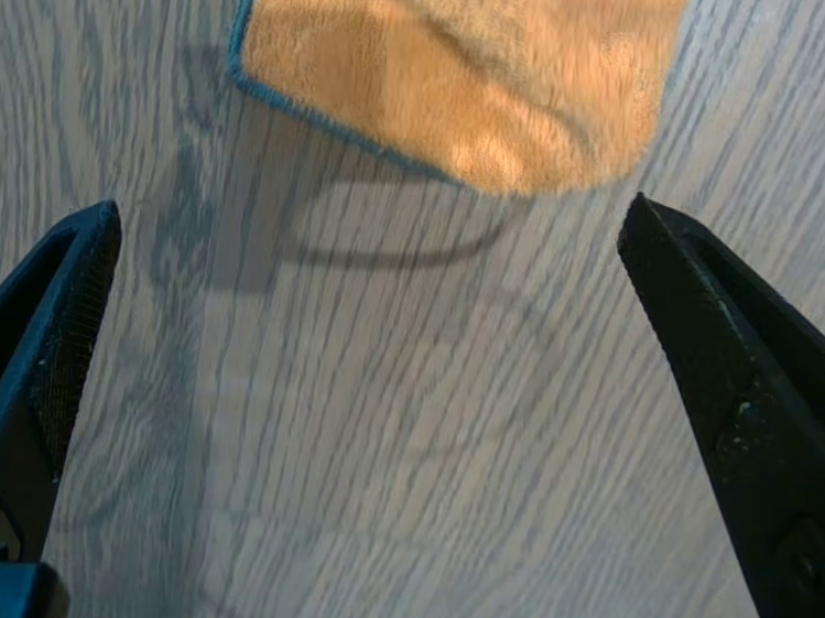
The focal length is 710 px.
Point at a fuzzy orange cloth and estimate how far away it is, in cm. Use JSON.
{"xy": [465, 2], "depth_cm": 18.9}
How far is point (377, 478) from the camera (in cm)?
31.1
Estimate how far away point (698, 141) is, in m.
0.240
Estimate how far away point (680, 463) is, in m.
0.302
